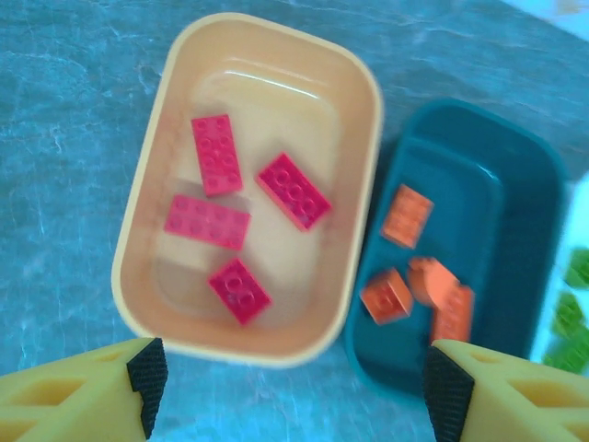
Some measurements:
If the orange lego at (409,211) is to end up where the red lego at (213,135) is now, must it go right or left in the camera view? Left.
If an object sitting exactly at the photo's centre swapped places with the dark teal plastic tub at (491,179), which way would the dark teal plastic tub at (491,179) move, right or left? Left.
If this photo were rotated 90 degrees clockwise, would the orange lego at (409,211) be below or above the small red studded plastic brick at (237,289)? Below.
